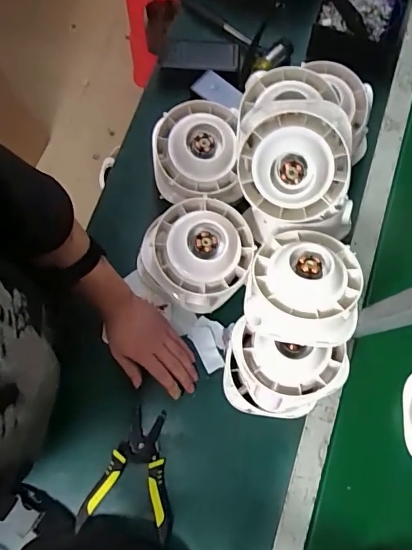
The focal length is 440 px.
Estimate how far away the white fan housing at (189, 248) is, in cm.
60.5
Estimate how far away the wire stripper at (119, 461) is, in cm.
58.7
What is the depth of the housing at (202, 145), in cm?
61.8
